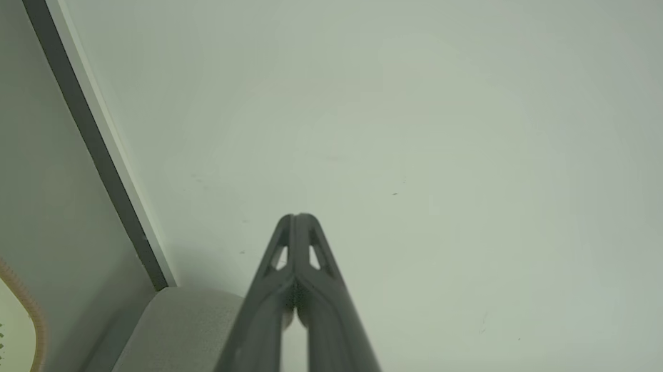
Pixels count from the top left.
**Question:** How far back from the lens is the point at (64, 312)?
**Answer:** 0.404 metres

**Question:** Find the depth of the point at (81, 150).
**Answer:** 0.452 metres

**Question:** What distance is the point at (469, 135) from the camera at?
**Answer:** 0.409 metres

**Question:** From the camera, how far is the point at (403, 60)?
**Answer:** 0.385 metres

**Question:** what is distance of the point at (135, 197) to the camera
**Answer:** 0.512 metres

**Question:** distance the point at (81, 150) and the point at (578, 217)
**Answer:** 0.651 metres

